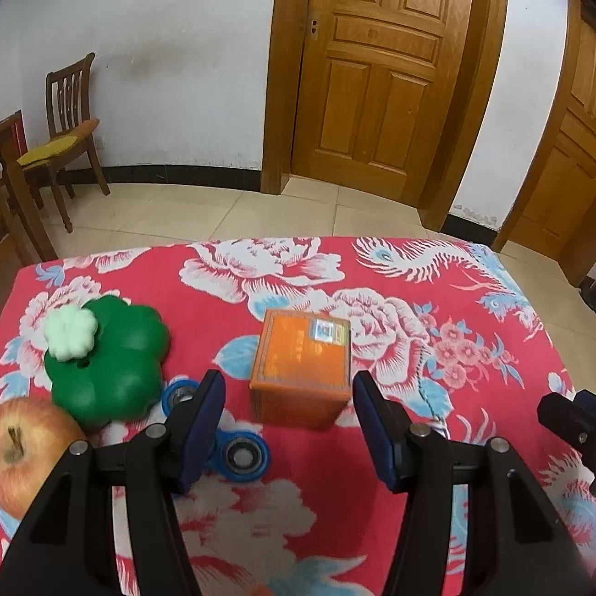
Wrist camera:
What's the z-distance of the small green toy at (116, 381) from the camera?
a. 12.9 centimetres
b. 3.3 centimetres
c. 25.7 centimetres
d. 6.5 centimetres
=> a. 12.9 centimetres
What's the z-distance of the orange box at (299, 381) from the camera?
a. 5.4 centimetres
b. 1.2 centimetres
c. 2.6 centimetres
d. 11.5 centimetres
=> d. 11.5 centimetres
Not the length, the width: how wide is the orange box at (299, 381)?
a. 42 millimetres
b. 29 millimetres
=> a. 42 millimetres
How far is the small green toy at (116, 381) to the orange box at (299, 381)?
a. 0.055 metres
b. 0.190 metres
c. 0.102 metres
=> c. 0.102 metres
